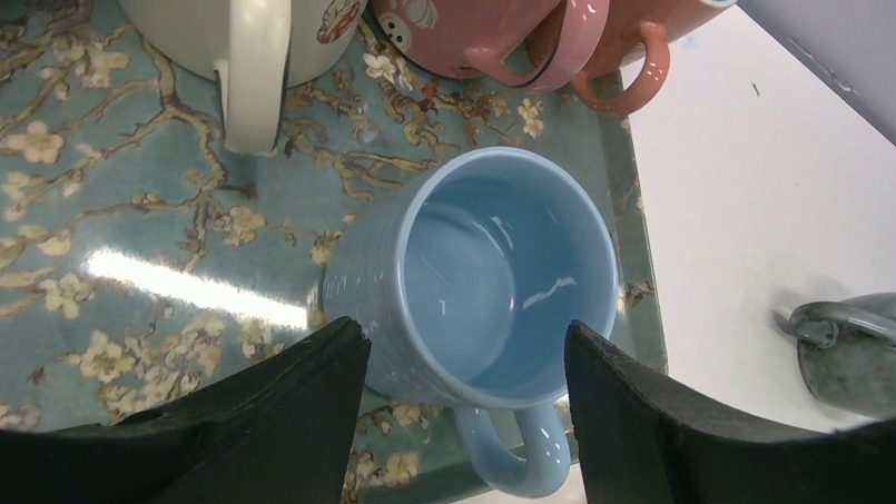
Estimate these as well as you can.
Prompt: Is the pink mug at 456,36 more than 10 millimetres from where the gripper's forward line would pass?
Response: yes

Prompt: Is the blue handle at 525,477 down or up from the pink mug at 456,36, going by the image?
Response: down

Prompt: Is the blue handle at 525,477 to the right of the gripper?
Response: yes

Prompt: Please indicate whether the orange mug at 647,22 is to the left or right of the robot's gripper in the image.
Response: right

